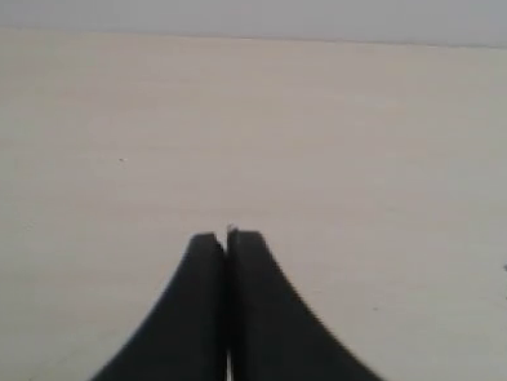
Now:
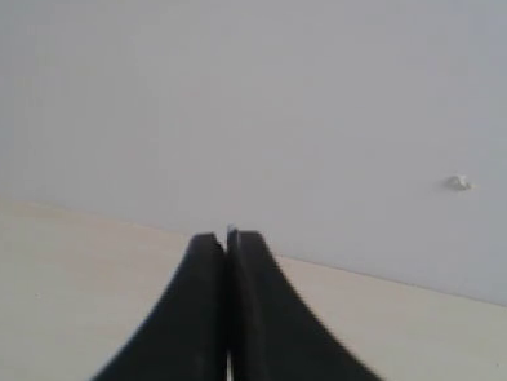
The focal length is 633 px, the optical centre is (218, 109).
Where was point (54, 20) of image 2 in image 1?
out of view
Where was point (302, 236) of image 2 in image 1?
[198, 12]
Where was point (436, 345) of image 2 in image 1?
[340, 94]
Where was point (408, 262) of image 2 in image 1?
[309, 19]
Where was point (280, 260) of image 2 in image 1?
[179, 40]
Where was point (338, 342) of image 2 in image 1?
on the gripper
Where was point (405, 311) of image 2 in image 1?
[309, 68]
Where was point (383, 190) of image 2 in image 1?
out of view
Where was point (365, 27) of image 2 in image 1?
out of view
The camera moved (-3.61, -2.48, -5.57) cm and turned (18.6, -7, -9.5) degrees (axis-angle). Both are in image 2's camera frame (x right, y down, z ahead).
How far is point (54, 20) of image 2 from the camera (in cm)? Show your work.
In image 1: out of view, so can't triangulate
Estimated depth ≈ 70.0 cm
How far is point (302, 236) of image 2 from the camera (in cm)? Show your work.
In image 1: (198, 12)
Lens distortion: small
With the camera's turn undone = (198, 12) rotated by (-18.6, 7, 9.5) degrees = (275, 223)
Disparity in x = 275 - 302 = -27 px
Pixels from centre = 275 - 218 = 57 px
Depth = (focal length · move right - pixels from centre · move ahead) / disparity = (633 · (-3.61) - 57 · (-5.57)) / (-27) = (-2285.13 - (-317.49)) / (-27) = -1967.64 / (-27) = 72.9 cm
